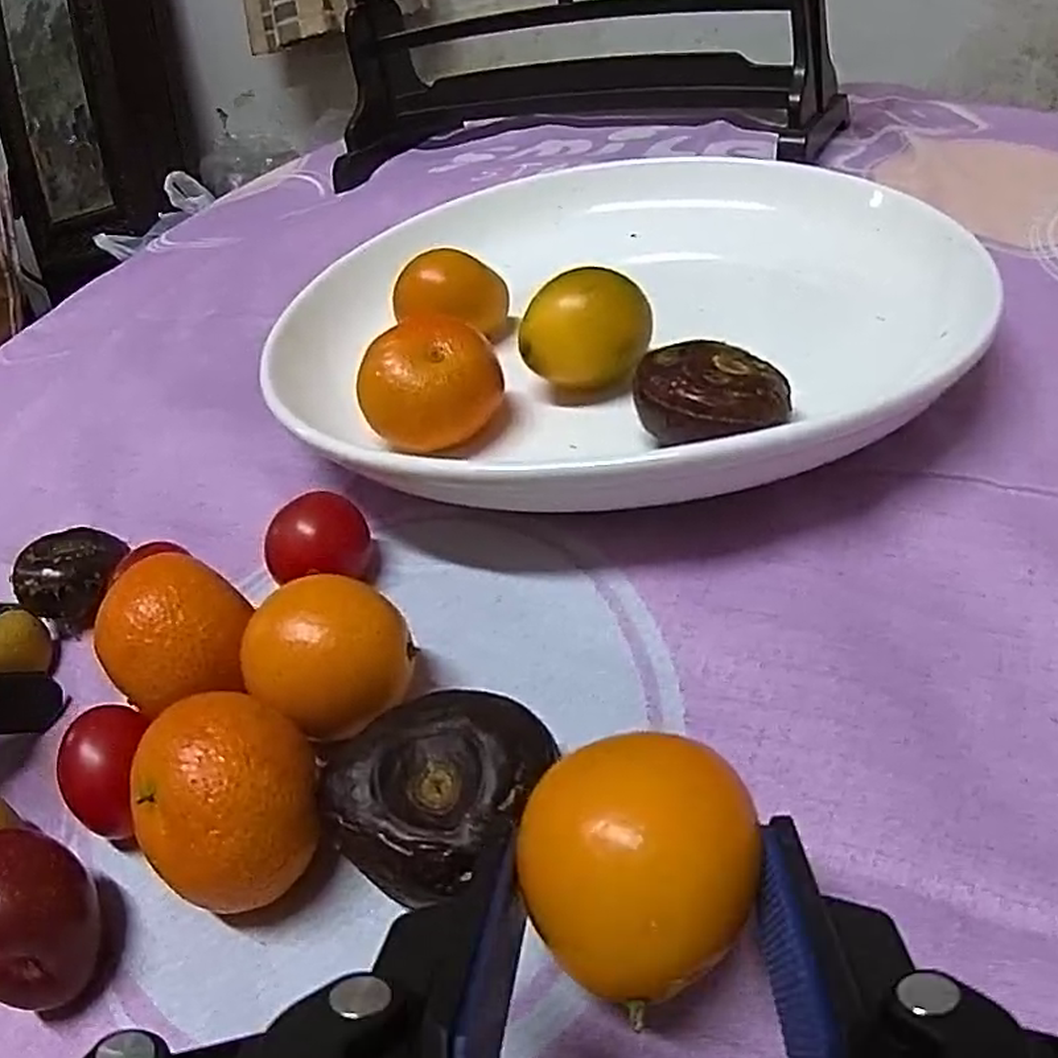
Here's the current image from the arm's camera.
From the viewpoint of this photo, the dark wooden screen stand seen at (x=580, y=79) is 0.476 m away.
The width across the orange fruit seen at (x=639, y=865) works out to 0.035 m.
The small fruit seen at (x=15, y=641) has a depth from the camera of 0.192 m.
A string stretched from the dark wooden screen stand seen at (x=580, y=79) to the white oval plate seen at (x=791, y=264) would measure 0.317 m.
